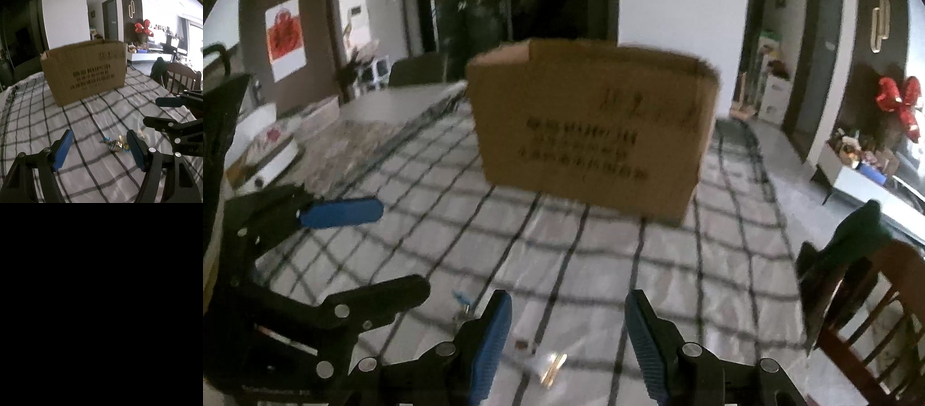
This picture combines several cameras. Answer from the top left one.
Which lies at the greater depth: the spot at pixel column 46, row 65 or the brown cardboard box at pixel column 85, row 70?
the brown cardboard box at pixel column 85, row 70

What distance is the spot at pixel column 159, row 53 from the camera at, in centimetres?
228.1 cm

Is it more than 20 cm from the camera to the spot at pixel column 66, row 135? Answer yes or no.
no

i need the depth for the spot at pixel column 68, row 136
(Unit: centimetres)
9.9 cm

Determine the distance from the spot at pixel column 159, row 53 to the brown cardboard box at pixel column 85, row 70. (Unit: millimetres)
3089 mm

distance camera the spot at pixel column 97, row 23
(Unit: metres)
2.851 m

